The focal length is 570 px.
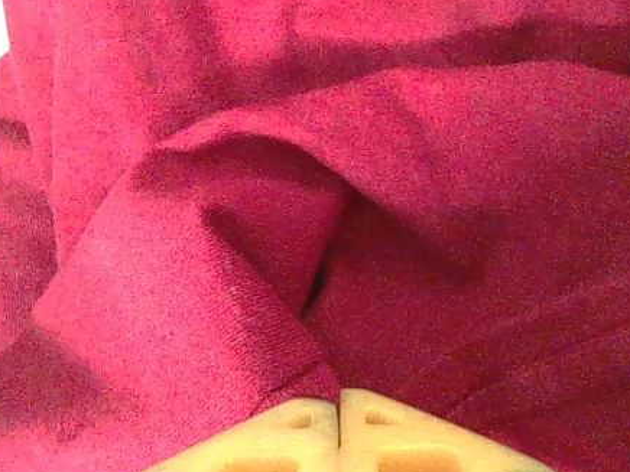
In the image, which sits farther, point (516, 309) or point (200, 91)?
point (200, 91)

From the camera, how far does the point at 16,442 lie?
0.122 metres

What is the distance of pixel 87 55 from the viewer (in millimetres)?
153

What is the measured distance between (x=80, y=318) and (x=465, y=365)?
0.085 m

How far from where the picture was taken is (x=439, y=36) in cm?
13.6

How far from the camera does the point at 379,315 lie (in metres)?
0.127

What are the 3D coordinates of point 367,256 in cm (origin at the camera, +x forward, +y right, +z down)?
(13.2, 1.2, 0.5)

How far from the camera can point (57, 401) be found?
12.2 cm

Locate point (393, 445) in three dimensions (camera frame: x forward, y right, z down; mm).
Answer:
(73, 10, 27)

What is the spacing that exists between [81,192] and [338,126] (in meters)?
0.080

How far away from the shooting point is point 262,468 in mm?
74

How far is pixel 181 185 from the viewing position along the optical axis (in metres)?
0.125

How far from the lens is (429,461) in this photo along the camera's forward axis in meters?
0.073

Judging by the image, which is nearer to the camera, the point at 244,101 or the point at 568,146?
the point at 568,146

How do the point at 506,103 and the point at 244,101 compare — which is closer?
the point at 506,103

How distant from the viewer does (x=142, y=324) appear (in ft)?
0.382

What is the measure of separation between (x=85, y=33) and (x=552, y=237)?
131 millimetres

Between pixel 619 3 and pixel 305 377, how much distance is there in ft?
0.348

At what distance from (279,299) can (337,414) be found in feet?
0.111

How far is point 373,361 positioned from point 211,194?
0.050 metres

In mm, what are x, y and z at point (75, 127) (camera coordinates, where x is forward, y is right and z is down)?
(157, -67, -30)
